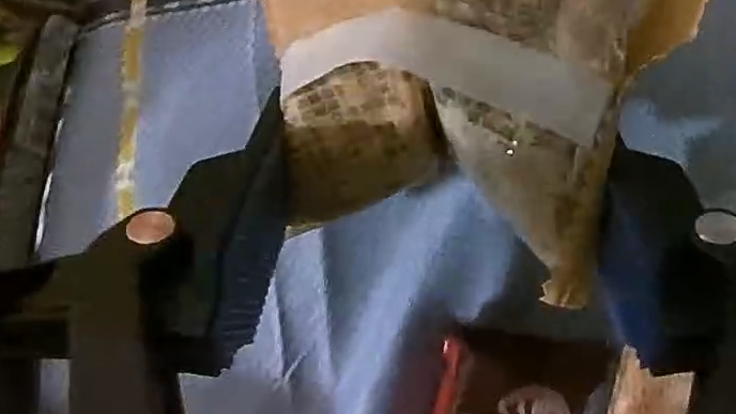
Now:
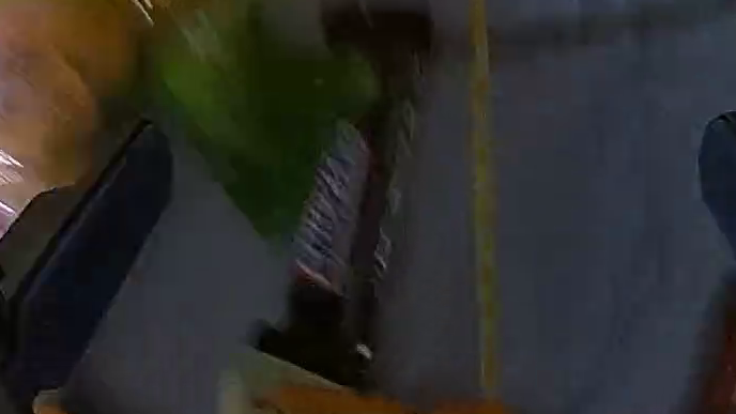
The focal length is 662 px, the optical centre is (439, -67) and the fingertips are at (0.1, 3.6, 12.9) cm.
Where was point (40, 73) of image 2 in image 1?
out of view
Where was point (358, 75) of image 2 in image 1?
out of view
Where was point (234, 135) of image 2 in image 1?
out of view
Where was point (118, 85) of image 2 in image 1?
out of view
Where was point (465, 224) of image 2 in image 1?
[111, 207]
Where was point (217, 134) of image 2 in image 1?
out of view
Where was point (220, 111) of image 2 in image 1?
out of view
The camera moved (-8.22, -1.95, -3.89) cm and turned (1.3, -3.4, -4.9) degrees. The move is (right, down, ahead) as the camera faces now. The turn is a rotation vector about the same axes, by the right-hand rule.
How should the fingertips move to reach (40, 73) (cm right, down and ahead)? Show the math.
Match in image 1: out of view, so can't triangulate
Estimated depth: about 16.2 cm
Right of the camera: about -11.5 cm
Down from the camera: about 4.0 cm
Offset = (right, down, depth) - fingertips = (-11.5, 4.0, 16.2) - (0.1, 3.6, 12.9) = (-11.6, 0.4, 3.3) cm
If I closed now, would that point be between the fingertips? no
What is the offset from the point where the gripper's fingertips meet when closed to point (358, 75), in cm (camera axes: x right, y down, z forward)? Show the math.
Match in image 1: out of view, so can't triangulate
Estimated depth: about 17.7 cm
Right of the camera = (x - centre x) * depth / focal length = (358 - 439) * 17.7 / 662 = -2.2 cm
Down from the camera = (y - centre y) * depth / focal length = (75 - (-67)) * 17.7 / 662 = 3.8 cm
Offset = (right, down, depth) - fingertips = (-2.2, 3.8, 17.7) - (0.1, 3.6, 12.9) = (-2.3, 0.2, 4.8) cm
If I closed now, would that point be between the fingertips? no
